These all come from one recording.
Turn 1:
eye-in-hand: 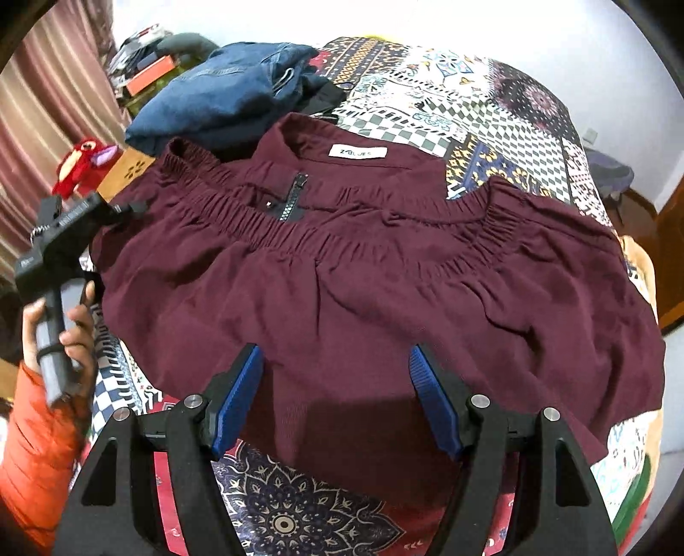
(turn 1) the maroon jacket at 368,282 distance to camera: 148 millimetres.
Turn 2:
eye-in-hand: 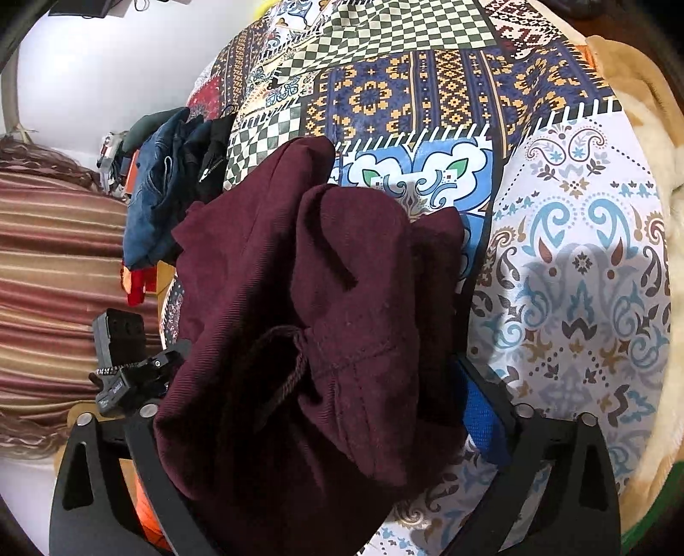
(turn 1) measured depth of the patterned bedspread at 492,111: 333 millimetres.
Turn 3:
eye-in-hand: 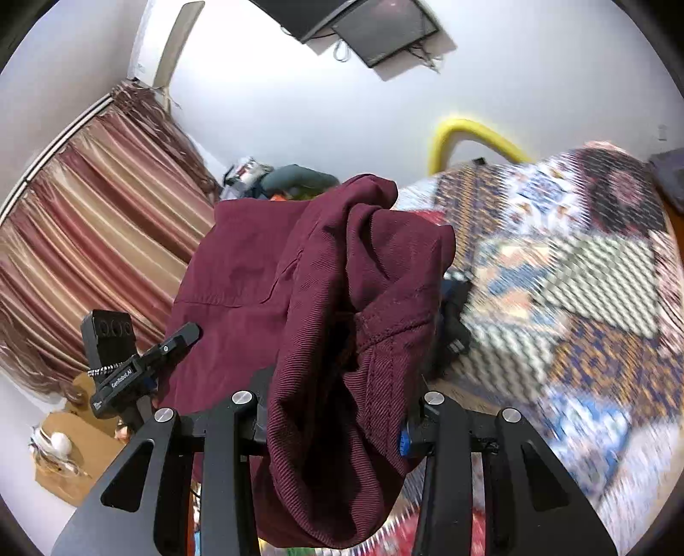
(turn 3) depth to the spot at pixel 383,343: 88 millimetres.
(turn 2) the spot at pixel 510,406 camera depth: 66 millimetres.
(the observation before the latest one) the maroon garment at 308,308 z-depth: 88 millimetres.
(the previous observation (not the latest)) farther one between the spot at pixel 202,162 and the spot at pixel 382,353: The spot at pixel 202,162.
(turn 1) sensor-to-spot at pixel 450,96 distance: 352 millimetres.
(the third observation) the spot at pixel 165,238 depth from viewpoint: 1516 millimetres.
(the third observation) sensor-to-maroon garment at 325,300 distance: 96 millimetres.
